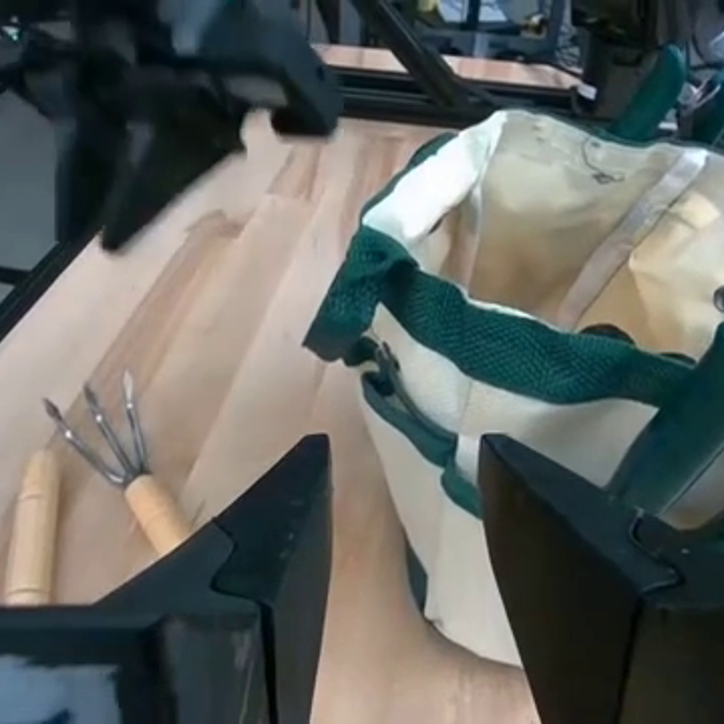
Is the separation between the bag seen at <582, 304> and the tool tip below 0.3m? yep
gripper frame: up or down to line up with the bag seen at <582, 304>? down
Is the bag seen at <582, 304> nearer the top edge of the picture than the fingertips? yep
